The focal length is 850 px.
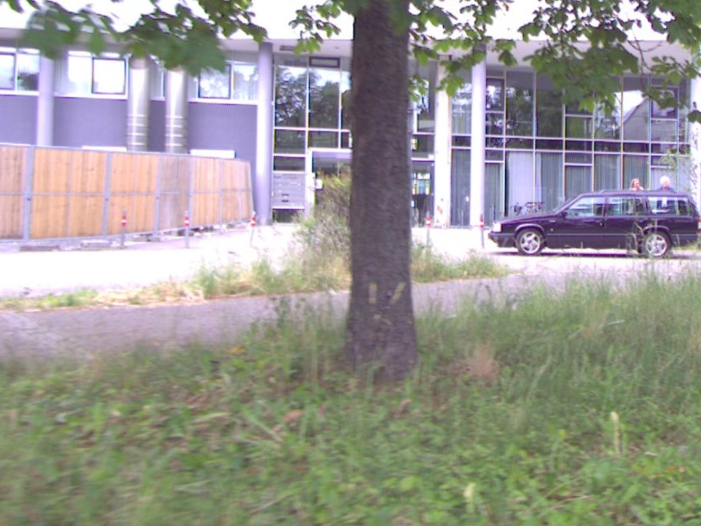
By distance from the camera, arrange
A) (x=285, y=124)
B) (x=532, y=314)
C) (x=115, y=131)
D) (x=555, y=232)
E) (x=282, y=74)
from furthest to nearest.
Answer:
(x=285, y=124)
(x=282, y=74)
(x=115, y=131)
(x=555, y=232)
(x=532, y=314)

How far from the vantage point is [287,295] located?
582cm

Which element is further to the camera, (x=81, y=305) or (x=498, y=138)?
(x=498, y=138)

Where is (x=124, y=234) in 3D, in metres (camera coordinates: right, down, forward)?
(-5.40, -0.71, 21.55)

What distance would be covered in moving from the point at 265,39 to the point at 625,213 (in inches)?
584

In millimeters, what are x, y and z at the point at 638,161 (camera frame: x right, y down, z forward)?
(11885, -3997, 33931)

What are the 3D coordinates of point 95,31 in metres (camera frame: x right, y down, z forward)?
(-0.80, -0.71, 2.77)

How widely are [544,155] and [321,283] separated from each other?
97.5 feet

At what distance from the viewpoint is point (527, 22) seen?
22.6ft

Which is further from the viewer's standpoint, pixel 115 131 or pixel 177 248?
pixel 115 131

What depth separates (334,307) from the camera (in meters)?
5.32

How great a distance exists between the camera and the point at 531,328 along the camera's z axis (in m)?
6.90

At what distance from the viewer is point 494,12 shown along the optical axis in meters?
7.20

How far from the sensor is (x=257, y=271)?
36.5 feet

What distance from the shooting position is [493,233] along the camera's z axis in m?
18.7

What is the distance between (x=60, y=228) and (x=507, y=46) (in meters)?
14.7

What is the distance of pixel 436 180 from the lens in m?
32.8

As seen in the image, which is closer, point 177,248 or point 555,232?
point 555,232

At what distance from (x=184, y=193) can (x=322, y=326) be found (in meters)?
18.5

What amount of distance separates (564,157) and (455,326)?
2814 centimetres

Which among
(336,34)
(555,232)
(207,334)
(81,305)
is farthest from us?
(336,34)

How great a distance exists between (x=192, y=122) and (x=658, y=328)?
27.6m

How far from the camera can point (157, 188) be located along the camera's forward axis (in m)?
22.6
